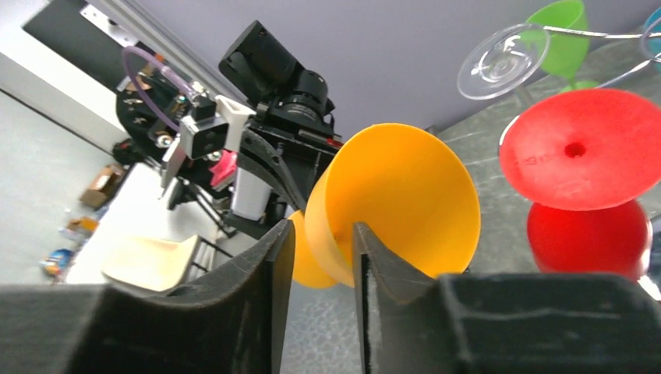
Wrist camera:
Let me check the distance from the spot at [574, 228] to the spot at [454, 167]. Give it in centimeters. Number only.
=> 10.9
What's the front-to-back distance from the spot at [454, 167] to the spot at [574, 228], relative to the camera? Give it in centimeters. Number only.
=> 3.8
Roughly how far is the spot at [62, 192] from the spot at [107, 99] in the actual scene? Give it in centimeters. Number only.
=> 92.8
please estimate depth for the spot at [19, 270]
Give it in centimeters. Number only.
=> 213.8
Please tell me the depth of the spot at [107, 99] as seen from the camera. Give it in centimeters. Number only.
=> 298.5
